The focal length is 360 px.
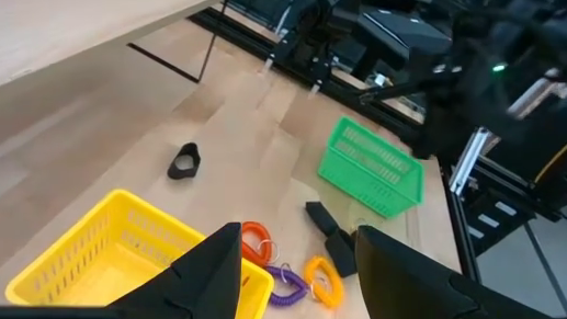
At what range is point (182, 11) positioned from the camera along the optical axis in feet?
1.375

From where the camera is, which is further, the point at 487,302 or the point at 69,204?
the point at 69,204

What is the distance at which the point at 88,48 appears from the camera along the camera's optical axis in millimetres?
275

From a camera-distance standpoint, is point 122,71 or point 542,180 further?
point 542,180

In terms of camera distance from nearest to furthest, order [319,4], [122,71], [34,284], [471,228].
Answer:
[34,284] < [122,71] < [319,4] < [471,228]

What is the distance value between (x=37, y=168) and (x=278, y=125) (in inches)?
14.90

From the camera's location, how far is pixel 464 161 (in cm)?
73.0

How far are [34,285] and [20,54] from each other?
15.8cm

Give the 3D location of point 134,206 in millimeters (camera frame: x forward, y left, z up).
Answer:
(294, 127, -40)

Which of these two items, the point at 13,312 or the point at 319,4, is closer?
the point at 13,312

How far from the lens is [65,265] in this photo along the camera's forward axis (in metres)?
0.254

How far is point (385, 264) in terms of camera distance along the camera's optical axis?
0.277 ft

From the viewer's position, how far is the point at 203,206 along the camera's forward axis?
40.9cm

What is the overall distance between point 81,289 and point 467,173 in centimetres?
69.6

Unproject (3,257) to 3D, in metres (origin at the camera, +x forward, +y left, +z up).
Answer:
(0.268, 0.226, -0.079)

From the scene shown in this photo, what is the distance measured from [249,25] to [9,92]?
734 mm

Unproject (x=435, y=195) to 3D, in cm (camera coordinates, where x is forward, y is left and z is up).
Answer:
(69.9, -29.3, -7.1)

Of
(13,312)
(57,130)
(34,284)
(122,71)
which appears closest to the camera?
(13,312)

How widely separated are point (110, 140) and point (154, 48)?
272 mm

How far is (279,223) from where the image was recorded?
0.449 m

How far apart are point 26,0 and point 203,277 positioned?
32.9 cm

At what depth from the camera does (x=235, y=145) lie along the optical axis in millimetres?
529

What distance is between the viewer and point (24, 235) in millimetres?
288
